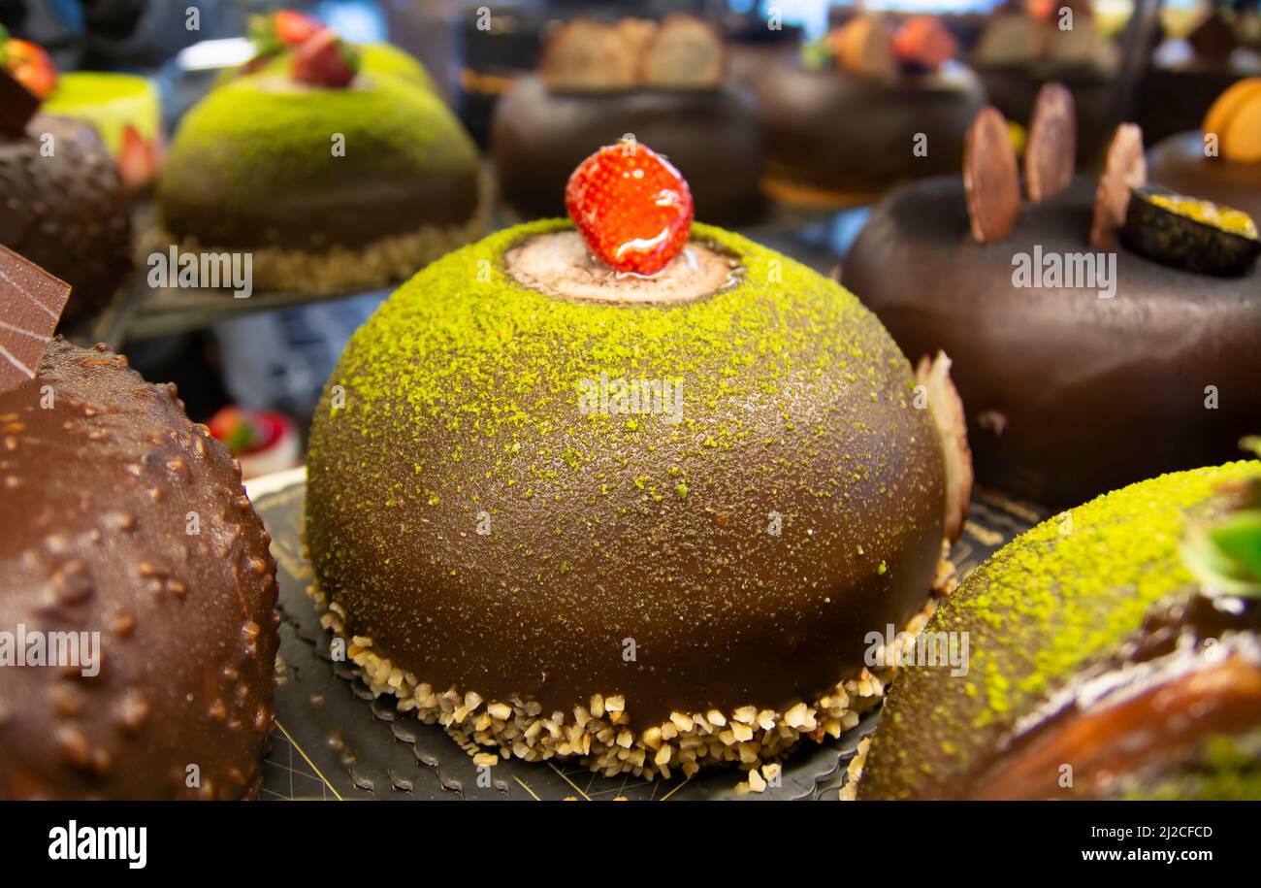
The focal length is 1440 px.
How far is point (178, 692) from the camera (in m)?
0.315
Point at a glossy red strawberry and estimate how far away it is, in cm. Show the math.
Location: (630, 207)
Edge pixels: (592, 155), (668, 261)
Size in the image = sqrt((668 - 592)**2 + (261 - 155)**2) = 130 px
True size ~ 3.7 cm
Depth = focal length * true size / size in the image = 1440 * 3.7 / 130 = 41.0 cm
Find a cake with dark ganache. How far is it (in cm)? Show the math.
Location: (630, 491)
Edge pixels: (311, 480), (962, 496)
Size in the image = sqrt((962 - 311)**2 + (496 - 480)**2) = 651 px
True size ~ 17.0 cm
Depth = focal length * true size / size in the image = 1440 * 17.0 / 651 = 37.6 cm
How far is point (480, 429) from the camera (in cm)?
36.7
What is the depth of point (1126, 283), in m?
0.478
